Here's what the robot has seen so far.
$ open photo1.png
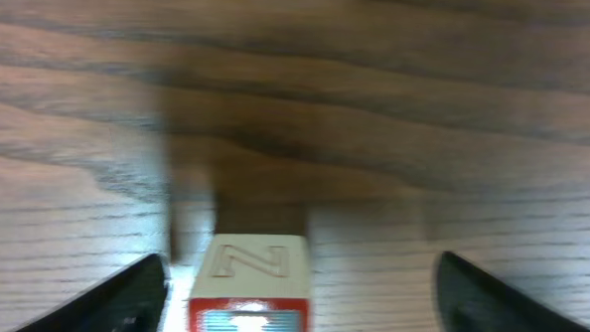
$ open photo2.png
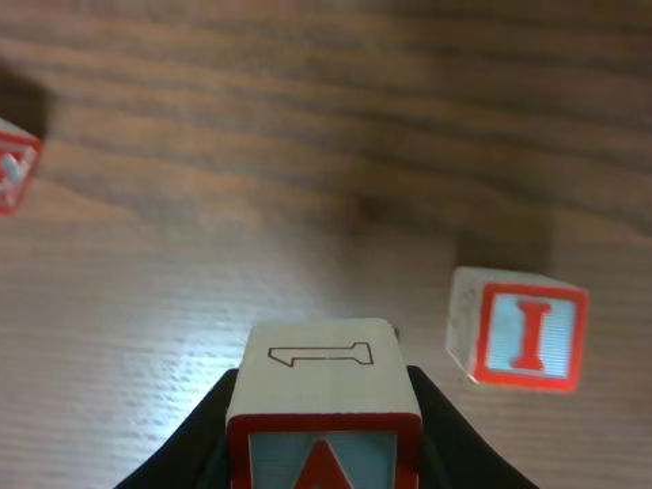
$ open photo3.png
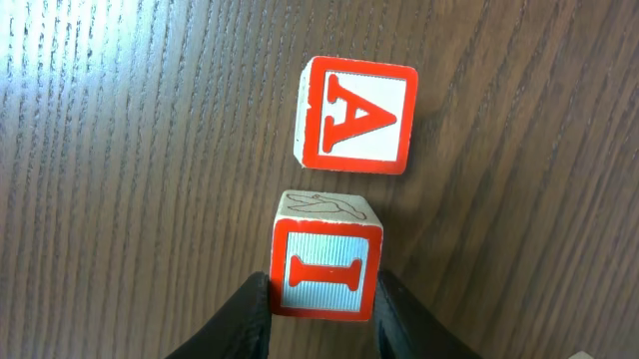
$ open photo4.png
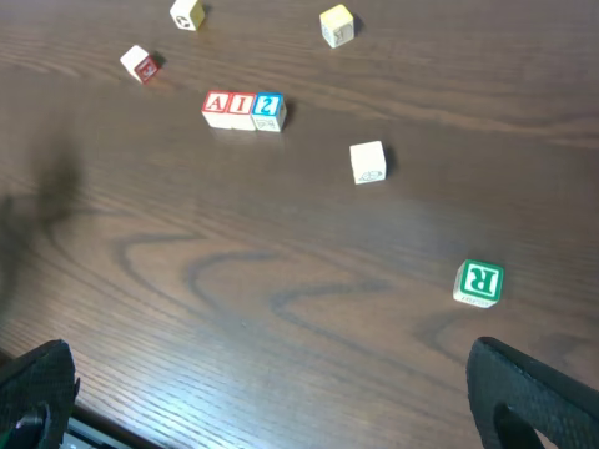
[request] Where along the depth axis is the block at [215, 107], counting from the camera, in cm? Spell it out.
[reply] Forty-six centimetres.
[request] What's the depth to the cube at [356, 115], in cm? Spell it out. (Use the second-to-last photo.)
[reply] Nine centimetres.
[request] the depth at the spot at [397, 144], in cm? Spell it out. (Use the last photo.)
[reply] Forty-four centimetres.
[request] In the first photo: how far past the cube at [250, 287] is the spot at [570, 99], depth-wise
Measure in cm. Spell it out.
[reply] Two centimetres.
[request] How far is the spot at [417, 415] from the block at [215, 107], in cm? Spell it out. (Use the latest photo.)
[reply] Thirty-seven centimetres.
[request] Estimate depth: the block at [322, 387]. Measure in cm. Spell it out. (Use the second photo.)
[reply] Seven centimetres.
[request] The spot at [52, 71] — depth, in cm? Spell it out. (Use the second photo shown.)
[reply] Sixteen centimetres.
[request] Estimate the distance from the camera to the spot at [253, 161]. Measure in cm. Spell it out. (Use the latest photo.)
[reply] Forty-six centimetres.
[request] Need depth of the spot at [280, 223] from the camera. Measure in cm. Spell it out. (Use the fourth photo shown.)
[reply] Forty-two centimetres.
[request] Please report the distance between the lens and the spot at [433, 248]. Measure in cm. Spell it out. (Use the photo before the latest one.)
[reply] Thirteen centimetres.
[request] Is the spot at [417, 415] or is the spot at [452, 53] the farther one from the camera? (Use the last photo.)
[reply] The spot at [452, 53].
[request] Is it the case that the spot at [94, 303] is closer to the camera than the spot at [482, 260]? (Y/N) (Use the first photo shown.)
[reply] Y.
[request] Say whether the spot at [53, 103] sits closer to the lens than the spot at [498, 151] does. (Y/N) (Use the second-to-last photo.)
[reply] Y.
